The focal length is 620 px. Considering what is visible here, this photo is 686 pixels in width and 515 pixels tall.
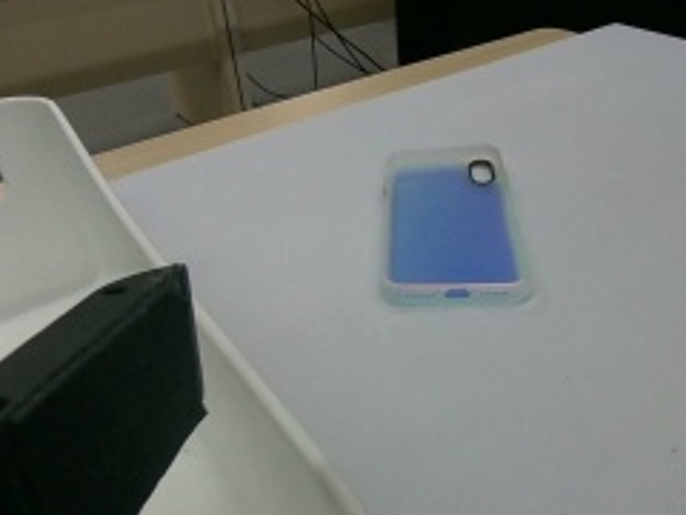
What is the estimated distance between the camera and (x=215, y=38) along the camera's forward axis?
70.83 inches

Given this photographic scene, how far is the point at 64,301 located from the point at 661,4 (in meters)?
1.115

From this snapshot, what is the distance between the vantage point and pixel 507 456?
22.6cm

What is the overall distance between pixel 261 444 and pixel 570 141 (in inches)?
14.16

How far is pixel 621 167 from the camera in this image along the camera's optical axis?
15.63 inches

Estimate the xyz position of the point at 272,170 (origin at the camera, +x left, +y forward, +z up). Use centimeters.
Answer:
(4.5, 42.9, 5.9)

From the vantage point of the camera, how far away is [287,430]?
12.2 cm

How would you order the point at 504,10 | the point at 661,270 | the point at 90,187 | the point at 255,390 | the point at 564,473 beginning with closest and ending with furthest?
1. the point at 255,390
2. the point at 564,473
3. the point at 90,187
4. the point at 661,270
5. the point at 504,10

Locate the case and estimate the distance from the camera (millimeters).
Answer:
(455,233), 347 millimeters

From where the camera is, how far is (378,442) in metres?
0.238

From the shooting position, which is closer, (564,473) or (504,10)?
(564,473)

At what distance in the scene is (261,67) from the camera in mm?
1939

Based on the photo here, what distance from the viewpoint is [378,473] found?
227 millimetres

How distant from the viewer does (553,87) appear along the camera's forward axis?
0.521 meters

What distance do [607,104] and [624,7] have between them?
2.583ft

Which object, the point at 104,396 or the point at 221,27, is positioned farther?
the point at 221,27

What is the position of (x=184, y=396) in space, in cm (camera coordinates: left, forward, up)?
(2.0, 8.6, -1.8)

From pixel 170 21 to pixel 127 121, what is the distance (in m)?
0.742
